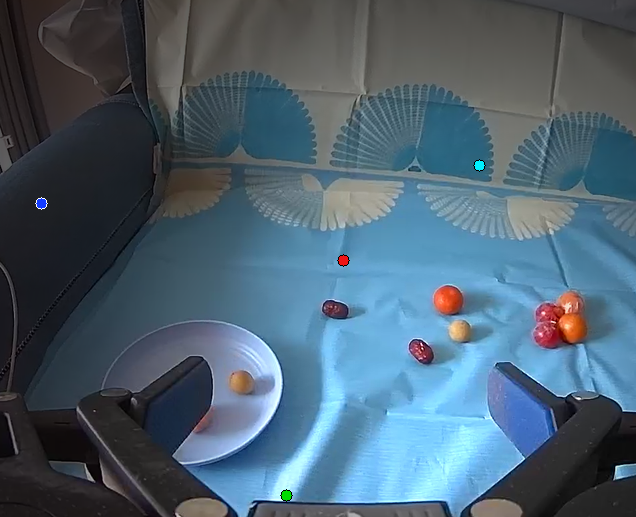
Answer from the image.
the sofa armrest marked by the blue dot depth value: 23.3 inches
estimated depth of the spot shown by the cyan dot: 31.3 inches
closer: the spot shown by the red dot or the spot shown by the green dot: the spot shown by the green dot
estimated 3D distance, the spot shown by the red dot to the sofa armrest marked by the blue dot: 16.6 inches
